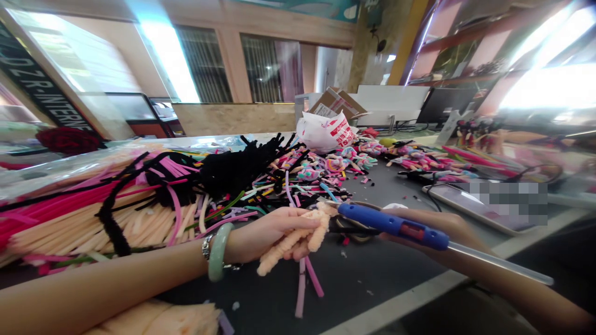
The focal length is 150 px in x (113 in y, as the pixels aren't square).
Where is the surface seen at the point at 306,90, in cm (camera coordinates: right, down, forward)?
(15.3, -254.8, 358.8)

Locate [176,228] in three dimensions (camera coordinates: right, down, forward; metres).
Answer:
(-0.204, 0.130, 0.238)

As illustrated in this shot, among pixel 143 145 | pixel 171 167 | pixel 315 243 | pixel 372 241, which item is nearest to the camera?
pixel 315 243

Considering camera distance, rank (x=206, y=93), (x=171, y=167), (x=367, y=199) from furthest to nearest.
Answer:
(x=206, y=93), (x=171, y=167), (x=367, y=199)

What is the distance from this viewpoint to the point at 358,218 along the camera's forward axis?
171mm

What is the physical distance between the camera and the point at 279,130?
7.956 ft

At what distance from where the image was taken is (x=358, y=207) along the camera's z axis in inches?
7.02

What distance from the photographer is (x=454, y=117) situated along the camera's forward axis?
2.365 feet

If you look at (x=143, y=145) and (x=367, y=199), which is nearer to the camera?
(x=367, y=199)

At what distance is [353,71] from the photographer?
2110mm

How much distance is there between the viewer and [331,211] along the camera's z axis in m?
0.206

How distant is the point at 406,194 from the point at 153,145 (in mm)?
828

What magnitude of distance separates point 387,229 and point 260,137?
833 millimetres

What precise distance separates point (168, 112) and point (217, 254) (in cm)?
386.2

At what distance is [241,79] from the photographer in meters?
1.849

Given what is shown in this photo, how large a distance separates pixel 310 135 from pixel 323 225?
0.404 meters

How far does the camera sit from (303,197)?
13.19 inches

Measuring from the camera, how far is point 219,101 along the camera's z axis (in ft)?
6.876

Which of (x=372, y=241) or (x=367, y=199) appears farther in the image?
(x=367, y=199)

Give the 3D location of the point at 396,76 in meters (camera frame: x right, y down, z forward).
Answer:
(1.142, -1.453, 1.728)

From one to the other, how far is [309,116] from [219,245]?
52.1 centimetres

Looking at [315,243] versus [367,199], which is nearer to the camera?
[315,243]

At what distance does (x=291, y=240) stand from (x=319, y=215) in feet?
0.175
